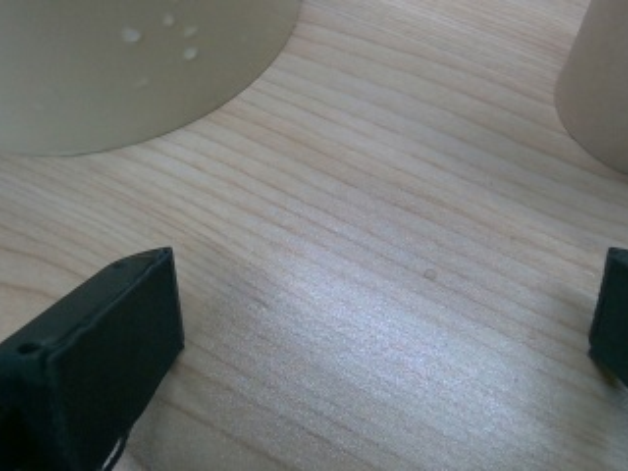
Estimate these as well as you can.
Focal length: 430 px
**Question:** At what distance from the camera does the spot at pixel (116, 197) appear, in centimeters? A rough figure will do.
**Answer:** 12 centimeters

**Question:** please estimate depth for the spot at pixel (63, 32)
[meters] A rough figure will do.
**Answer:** 0.09 meters

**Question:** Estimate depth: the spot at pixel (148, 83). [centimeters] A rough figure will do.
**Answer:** 11 centimeters

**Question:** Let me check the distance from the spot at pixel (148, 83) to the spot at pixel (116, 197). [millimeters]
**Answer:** 31 millimeters

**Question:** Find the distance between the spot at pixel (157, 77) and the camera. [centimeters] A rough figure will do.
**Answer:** 11 centimeters

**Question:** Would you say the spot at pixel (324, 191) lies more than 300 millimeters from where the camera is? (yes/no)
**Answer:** No

